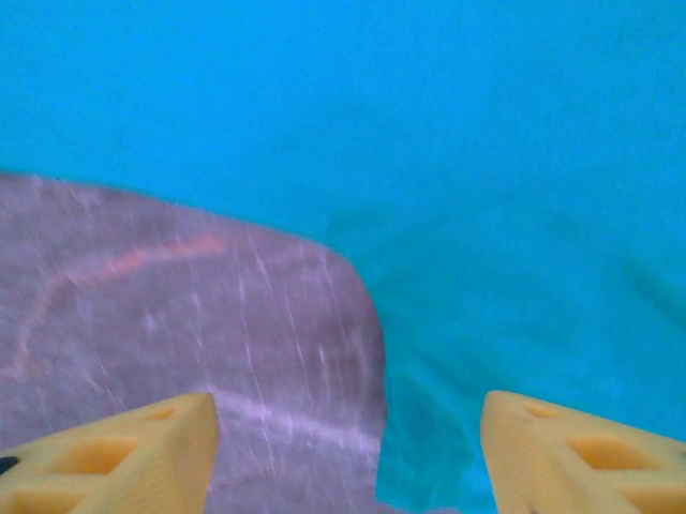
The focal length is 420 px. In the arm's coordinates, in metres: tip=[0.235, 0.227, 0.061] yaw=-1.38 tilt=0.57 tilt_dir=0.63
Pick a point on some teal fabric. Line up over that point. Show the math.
Teal fabric: at (485, 150)
Spot straight below the gripper: (382, 371)
Offset right in the picture ≈ 0.033 m
Offset up in the picture ≈ 0.069 m
Picture right, in the arm's axes = (cos(yaw), sin(yaw)) = (cos(-1.38), sin(-1.38)) = (0.190, -0.982)
Picture up, in the arm's axes = (-sin(yaw), cos(yaw)) = (0.982, 0.190)
Move = offset right × picture right + offset up × picture up = 0.033 × (0.190, -0.982) + 0.069 × (0.982, 0.190) = (0.074, -0.019) m
Target = tip + move = (0.235, 0.227) + (0.074, -0.019) = (0.309, 0.208) m
Distance to move = √(0.074² + (-0.019)²) = 0.076 m
Lined up before moving (within 0.02 m)? 0.076 ≥ 0.02, so no
